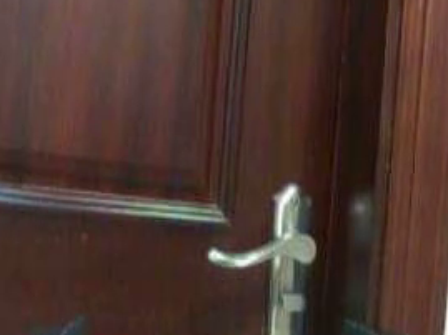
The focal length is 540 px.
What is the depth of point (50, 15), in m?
0.562
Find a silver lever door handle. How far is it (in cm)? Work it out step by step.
Pixel: (298, 245)
Edge pixels: (208, 255), (315, 247)
Span in pixels = sqrt((315 - 208)^2 + (255 - 247)^2) = 107 px
Physical span: about 11.1 cm
Depth = focal length * physical span / span in pixels = 540 * 11.1 / 107 = 56.0 cm
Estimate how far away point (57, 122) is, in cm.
56.3
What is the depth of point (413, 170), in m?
0.506
